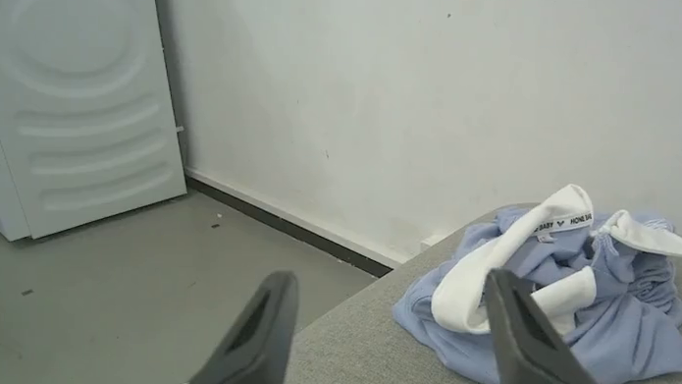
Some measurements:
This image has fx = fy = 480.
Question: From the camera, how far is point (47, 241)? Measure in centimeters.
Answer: about 147.5 cm

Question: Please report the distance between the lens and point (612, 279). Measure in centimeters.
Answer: about 30.9 cm

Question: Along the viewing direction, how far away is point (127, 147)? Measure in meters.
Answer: about 1.484 m

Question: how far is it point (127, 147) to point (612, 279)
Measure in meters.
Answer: about 1.429 m

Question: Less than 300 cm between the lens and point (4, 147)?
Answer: yes

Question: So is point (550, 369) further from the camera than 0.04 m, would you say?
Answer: yes

